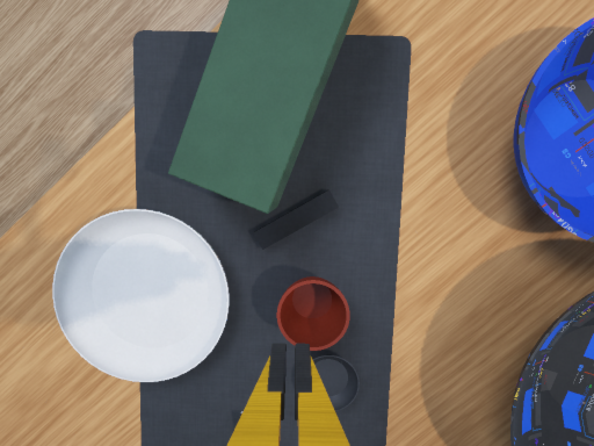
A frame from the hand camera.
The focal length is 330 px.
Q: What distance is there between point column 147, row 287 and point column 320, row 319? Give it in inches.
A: 6.7
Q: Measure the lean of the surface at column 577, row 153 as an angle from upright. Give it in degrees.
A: 90
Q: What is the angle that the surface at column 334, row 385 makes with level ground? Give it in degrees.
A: 0
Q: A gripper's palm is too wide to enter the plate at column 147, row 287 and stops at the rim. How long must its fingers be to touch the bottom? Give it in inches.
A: 0.7
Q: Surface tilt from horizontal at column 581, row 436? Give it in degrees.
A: 39
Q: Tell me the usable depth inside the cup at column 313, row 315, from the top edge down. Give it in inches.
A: 1.6
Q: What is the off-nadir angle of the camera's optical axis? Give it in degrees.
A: 6
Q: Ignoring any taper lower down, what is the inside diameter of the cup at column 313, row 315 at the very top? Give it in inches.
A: 2.2
